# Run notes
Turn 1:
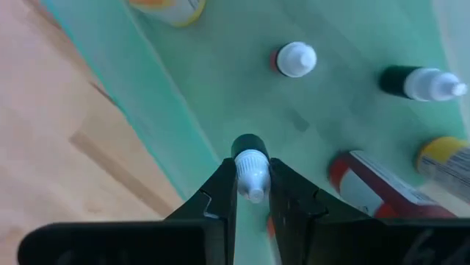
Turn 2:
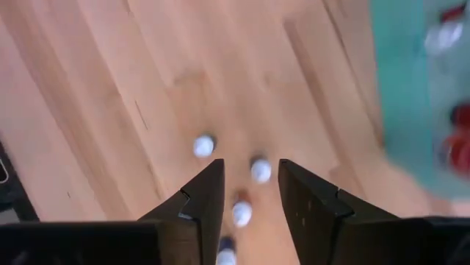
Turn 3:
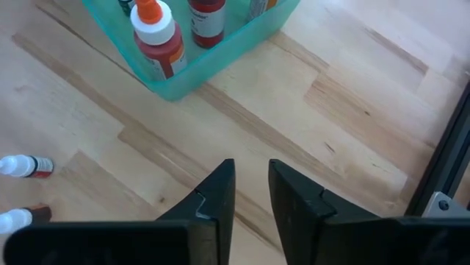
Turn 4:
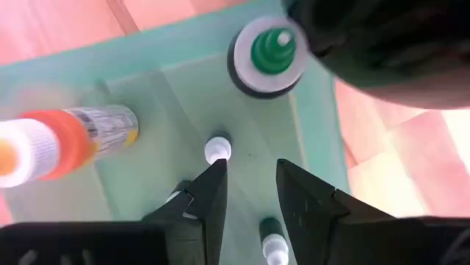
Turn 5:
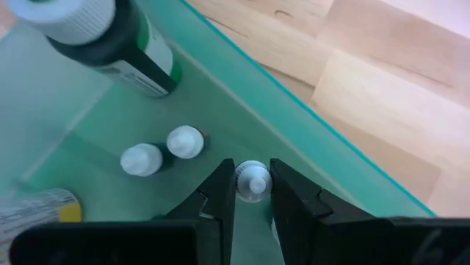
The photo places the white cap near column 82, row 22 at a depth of 7.4 centimeters.
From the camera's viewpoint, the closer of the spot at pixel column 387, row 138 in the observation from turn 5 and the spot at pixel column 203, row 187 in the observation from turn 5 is the spot at pixel column 203, row 187 in the observation from turn 5.
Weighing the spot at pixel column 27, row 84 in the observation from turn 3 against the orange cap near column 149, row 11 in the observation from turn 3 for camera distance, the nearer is the orange cap near column 149, row 11 in the observation from turn 3.
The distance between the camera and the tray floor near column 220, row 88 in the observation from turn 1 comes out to 16.0 centimeters.
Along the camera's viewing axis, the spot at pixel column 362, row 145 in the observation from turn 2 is 23.9 centimeters out.
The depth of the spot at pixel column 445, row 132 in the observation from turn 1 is 17.1 centimeters.
